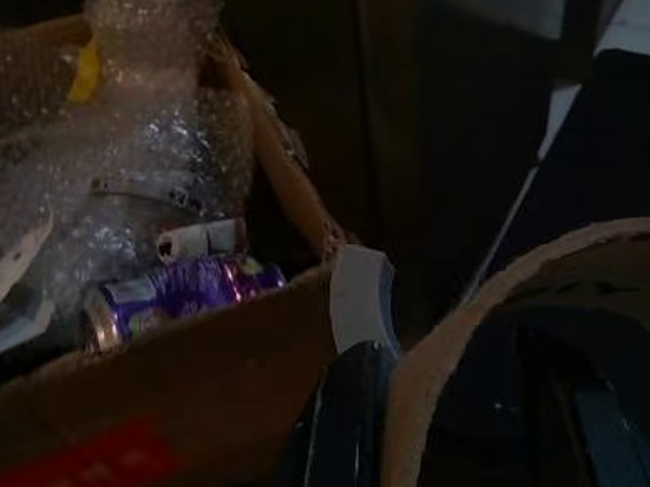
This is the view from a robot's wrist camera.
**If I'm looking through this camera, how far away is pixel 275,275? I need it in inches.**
About 14.6 in.

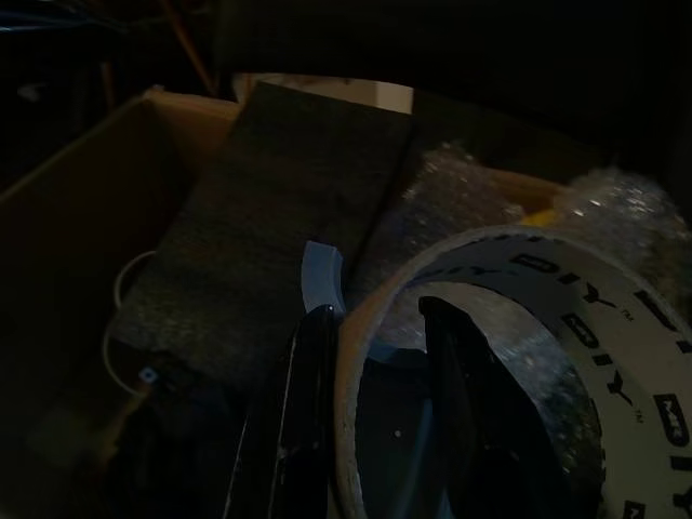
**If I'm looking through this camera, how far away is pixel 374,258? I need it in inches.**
About 11.6 in.

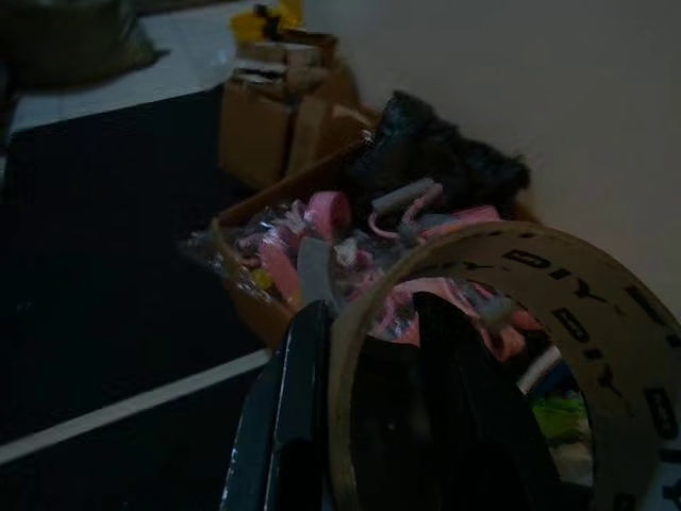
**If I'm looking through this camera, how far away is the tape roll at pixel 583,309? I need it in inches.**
About 3.6 in.

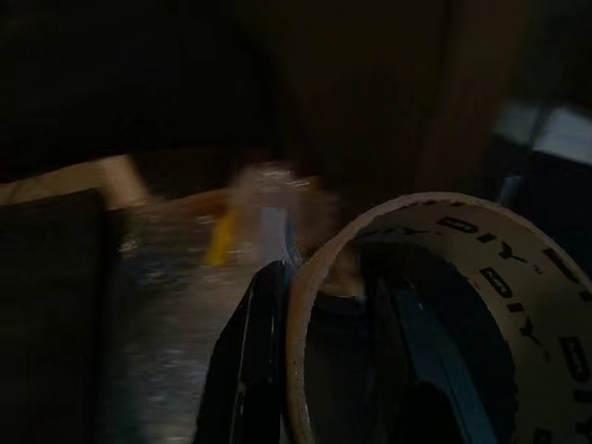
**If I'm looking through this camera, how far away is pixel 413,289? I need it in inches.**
About 3.3 in.

